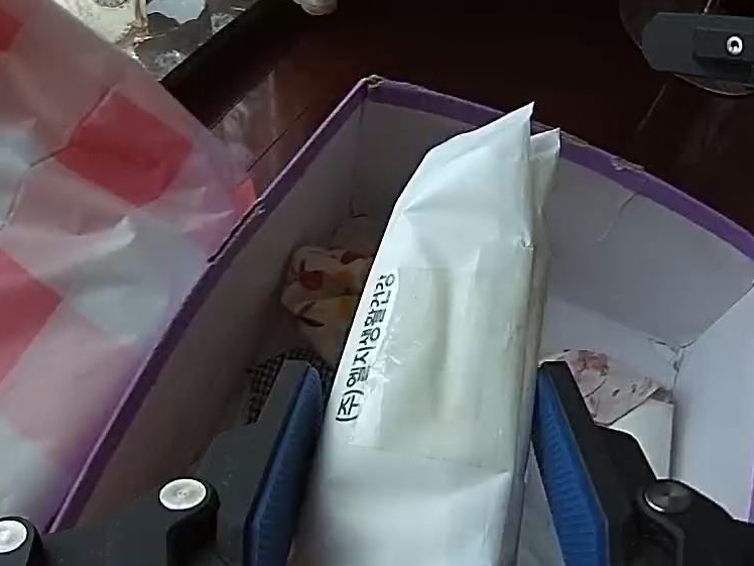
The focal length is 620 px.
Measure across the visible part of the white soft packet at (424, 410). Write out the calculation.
True size ≈ 3.3 cm
Edge pixels: (331, 395), (527, 428)
Size in pixels = √((527 − 331)² + (428 − 395)²) = 199 px
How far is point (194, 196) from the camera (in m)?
0.280
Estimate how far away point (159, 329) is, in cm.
22.9
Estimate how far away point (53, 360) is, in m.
0.211
